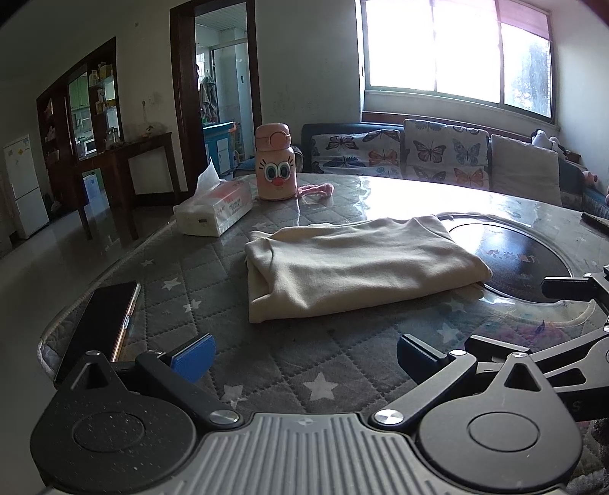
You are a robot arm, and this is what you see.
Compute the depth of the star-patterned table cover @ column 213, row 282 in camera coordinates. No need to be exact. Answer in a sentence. Looking through the camera, the star-patterned table cover @ column 213, row 282 is about 0.3 m away.
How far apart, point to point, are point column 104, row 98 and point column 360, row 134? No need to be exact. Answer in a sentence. distance from point column 104, row 98 to point column 360, row 134 is roughly 3.1 m
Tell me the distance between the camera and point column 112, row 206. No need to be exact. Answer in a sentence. From where the picture was taken, point column 112, row 206 is about 3.0 m away.
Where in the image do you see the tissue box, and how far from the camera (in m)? column 215, row 211, 0.4 m
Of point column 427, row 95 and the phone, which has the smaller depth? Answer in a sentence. Looking at point column 427, row 95 and the phone, the camera sits closer to the phone.
